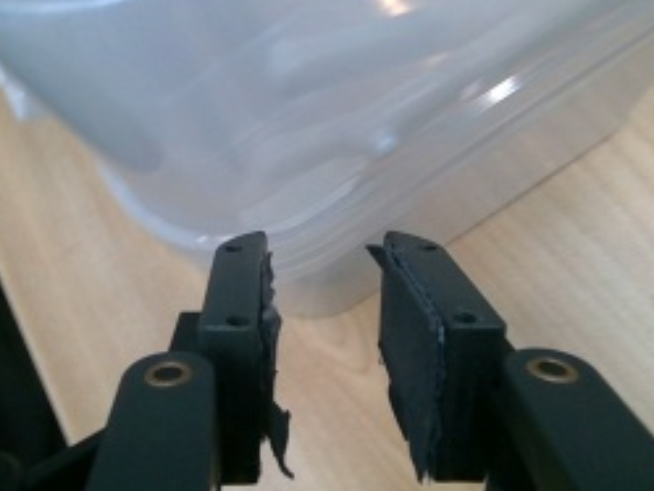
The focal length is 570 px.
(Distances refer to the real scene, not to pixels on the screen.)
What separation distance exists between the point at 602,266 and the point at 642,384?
0.043m

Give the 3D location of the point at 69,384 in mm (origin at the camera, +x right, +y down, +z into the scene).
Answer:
(-109, 59, 231)

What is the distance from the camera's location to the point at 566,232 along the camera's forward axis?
226mm

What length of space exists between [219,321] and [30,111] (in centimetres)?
24.5

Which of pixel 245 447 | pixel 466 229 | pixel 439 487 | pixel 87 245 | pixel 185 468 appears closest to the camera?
pixel 185 468

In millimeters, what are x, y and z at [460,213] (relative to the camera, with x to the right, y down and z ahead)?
(48, -12, 213)

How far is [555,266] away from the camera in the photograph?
0.223m

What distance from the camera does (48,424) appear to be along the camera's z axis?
276 millimetres

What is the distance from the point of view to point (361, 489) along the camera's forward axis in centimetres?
20.7

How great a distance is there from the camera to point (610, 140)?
23.6 cm

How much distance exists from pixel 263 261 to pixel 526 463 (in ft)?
0.170

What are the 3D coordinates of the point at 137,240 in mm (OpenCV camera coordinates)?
(-84, -2, 247)

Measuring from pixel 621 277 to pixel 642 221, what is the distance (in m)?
0.024

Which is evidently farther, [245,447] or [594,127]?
[594,127]

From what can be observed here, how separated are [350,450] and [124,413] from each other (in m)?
0.162

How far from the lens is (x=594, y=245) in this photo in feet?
0.734

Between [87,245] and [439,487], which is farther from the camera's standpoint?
[87,245]

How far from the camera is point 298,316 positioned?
0.744 feet

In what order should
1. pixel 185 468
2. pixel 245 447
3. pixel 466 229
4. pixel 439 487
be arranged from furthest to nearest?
pixel 466 229, pixel 439 487, pixel 245 447, pixel 185 468

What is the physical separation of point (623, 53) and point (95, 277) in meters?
0.210

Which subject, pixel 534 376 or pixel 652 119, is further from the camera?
pixel 652 119

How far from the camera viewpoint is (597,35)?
13.0 centimetres

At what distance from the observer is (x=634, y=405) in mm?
206
